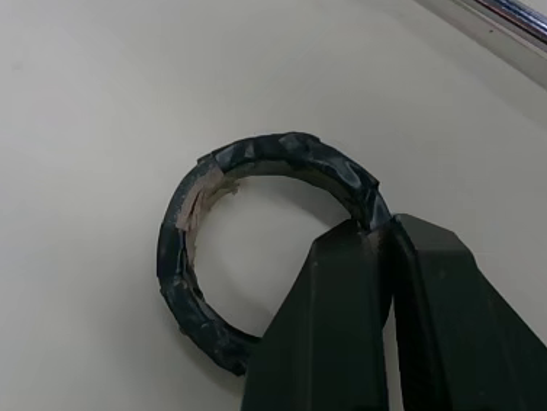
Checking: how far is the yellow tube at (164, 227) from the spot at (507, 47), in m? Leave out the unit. not in view
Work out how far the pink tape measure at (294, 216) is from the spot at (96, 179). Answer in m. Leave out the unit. not in the image
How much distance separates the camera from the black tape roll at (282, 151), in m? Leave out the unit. 0.098
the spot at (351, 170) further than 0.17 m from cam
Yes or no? no
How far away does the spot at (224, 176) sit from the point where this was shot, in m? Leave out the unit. 0.100
